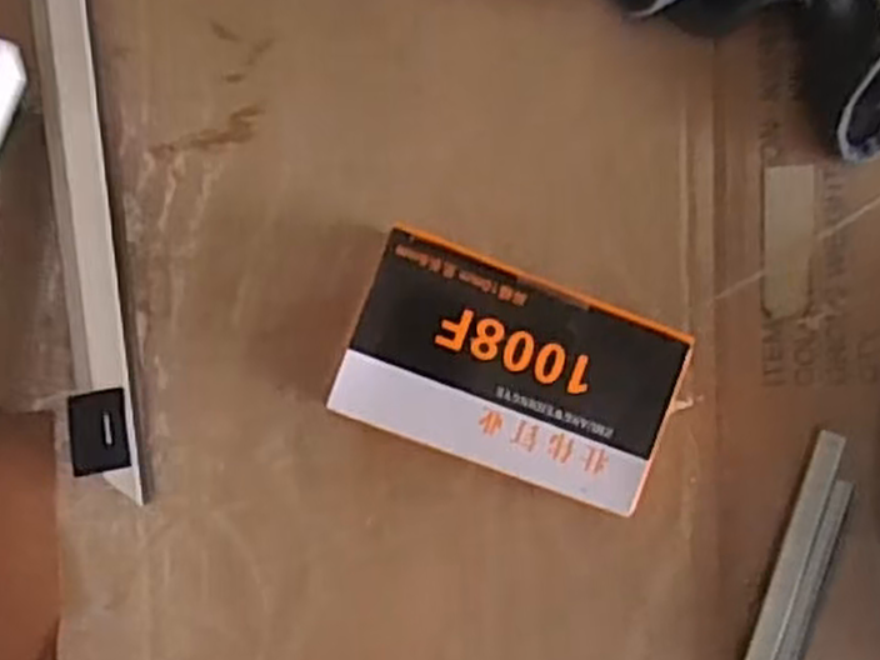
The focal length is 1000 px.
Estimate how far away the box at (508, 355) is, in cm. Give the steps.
Opposite edges: (357, 316), (663, 428)
Actual size ≈ 10.7 cm
Apparent size = √((663 − 357)² + (428 − 316)²) = 326 px
Distance from the camera = focal length × actual size / apparent size = 1000 × 10.7 / 326 = 32.8 cm
